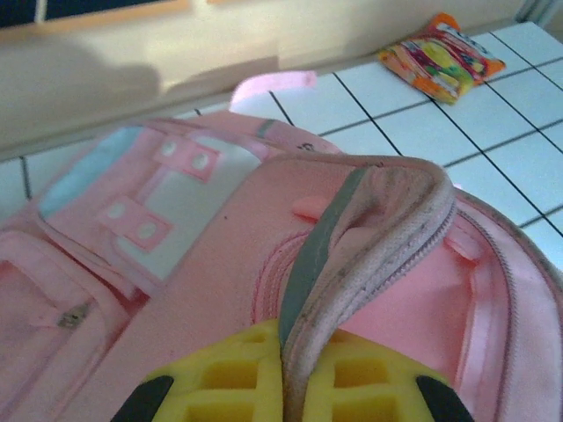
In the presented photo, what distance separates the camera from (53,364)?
258mm

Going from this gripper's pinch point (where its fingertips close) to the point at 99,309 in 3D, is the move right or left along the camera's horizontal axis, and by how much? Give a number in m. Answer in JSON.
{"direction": "left", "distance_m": 0.147}

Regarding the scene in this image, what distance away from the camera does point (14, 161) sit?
37.7 cm

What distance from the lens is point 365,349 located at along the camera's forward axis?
74 millimetres

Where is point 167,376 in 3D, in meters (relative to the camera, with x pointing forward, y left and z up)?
(0.064, 0.021, -0.030)

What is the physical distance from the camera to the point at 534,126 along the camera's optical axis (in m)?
0.46

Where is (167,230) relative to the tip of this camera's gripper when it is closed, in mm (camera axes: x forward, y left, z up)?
(217, 102, 18)

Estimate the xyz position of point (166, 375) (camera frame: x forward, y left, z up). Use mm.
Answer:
(64, 21, -30)

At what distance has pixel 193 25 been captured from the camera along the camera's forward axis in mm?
386

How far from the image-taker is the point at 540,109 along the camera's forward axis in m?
0.48

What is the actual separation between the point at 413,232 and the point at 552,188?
0.45m

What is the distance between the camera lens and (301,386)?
0.06 m

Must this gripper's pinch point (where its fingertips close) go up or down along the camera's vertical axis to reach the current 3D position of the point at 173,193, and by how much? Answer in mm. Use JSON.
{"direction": "up", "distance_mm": 53}

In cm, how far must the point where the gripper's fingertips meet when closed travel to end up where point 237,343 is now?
2.1

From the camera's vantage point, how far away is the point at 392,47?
491 mm

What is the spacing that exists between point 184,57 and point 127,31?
0.219ft

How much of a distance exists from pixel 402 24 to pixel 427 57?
3.59 inches

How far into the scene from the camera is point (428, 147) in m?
0.43

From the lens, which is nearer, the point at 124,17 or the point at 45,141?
the point at 124,17

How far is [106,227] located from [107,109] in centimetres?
17.4

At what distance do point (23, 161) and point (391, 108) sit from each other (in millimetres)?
444

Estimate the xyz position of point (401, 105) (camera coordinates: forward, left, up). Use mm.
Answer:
(462, -162, 143)

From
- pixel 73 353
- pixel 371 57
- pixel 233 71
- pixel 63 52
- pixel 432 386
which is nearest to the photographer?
pixel 432 386

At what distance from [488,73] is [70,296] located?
0.57m

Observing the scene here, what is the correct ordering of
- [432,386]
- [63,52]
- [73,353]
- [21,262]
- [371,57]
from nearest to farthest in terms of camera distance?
[432,386] → [73,353] → [21,262] → [63,52] → [371,57]

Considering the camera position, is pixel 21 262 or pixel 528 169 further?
pixel 528 169
